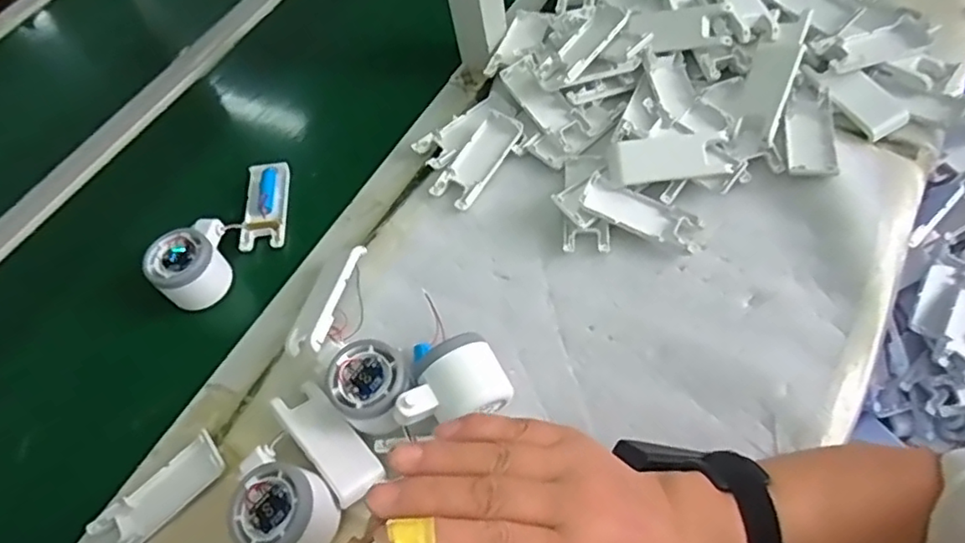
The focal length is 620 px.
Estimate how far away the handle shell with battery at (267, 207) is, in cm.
63.2
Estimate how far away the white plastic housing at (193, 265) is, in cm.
58.6
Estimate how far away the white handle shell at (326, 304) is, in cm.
53.1
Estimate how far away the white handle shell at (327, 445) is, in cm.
47.0
